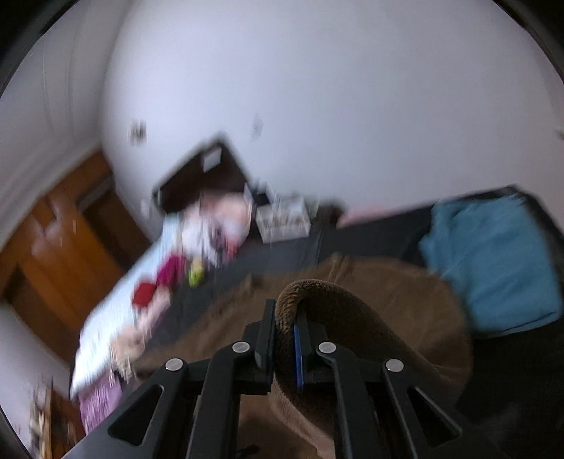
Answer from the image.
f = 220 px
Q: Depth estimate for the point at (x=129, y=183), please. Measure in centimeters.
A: 255.4cm or so.
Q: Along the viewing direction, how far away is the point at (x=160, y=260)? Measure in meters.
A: Its depth is about 1.575m.
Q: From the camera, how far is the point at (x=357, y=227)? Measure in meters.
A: 0.555m.
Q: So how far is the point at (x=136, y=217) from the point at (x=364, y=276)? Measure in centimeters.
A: Estimated: 424.6cm.
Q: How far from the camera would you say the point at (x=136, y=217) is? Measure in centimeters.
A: The depth is 339.0cm.
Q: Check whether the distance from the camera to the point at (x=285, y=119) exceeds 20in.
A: yes
